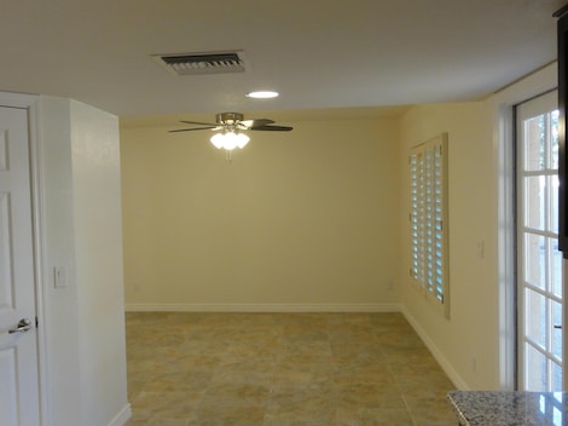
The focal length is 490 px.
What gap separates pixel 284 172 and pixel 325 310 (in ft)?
6.16

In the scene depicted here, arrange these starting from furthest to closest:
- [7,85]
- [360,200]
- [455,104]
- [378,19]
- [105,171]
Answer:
1. [360,200]
2. [455,104]
3. [105,171]
4. [7,85]
5. [378,19]

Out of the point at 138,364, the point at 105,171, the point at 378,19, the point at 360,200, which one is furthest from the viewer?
the point at 360,200

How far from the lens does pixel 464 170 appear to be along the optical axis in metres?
3.66

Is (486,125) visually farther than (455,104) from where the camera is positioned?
No

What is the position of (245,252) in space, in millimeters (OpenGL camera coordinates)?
(-510, -521, -6440)

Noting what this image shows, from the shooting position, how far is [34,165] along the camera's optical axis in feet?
8.35

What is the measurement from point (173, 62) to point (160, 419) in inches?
101

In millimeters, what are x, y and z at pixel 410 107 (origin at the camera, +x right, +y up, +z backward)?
(1358, 1143, -5389)

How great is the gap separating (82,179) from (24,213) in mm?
400

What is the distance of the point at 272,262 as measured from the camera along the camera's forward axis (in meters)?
6.44

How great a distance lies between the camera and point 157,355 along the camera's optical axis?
4.83 m

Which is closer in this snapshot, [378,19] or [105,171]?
[378,19]

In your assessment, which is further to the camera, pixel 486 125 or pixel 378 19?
pixel 486 125

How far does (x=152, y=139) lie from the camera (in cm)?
643

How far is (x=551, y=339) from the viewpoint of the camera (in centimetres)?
257

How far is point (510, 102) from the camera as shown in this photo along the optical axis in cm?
281

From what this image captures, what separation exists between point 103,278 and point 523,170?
8.61ft

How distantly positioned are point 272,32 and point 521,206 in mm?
1987

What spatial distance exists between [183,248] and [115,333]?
10.7 feet

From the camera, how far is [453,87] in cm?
275

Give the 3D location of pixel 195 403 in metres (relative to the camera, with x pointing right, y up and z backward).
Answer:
(-0.68, -1.46, -3.69)

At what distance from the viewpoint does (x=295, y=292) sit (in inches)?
254
